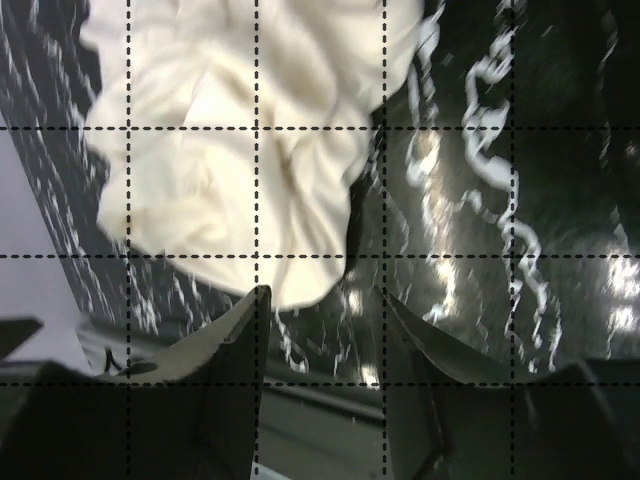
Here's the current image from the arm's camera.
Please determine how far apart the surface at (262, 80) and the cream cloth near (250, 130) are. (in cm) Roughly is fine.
Somewhere around 3 centimetres.
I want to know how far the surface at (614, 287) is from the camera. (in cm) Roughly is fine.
Close to 21 centimetres.
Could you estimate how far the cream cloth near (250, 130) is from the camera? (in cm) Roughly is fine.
Depth: 24 centimetres.
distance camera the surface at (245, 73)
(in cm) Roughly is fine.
Close to 23 centimetres.
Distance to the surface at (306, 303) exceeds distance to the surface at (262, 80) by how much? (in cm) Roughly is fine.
It's 11 centimetres farther away.
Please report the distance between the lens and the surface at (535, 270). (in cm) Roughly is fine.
Approximately 23 centimetres.
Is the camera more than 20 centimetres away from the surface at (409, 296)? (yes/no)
Yes
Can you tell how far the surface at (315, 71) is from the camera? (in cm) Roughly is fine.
About 22 centimetres from the camera.
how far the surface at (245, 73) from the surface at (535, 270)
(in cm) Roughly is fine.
Somewhere around 20 centimetres.
